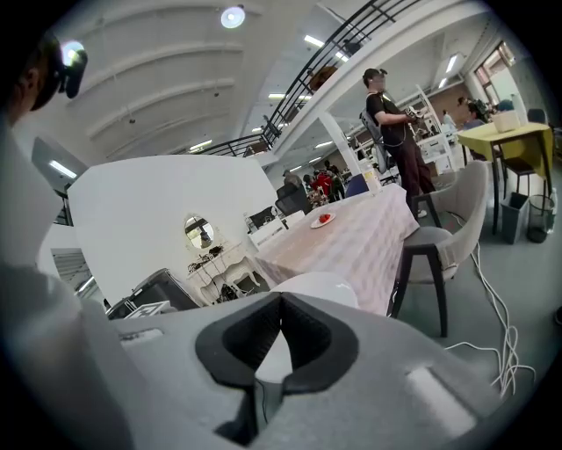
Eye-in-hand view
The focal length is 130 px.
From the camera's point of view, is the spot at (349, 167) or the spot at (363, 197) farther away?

spot at (349, 167)

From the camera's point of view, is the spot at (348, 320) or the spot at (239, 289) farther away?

spot at (239, 289)

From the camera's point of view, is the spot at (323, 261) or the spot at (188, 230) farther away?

spot at (188, 230)

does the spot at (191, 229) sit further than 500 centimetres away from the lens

No.

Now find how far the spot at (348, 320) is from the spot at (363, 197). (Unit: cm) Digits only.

80

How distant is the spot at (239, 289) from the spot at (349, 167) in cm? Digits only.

340

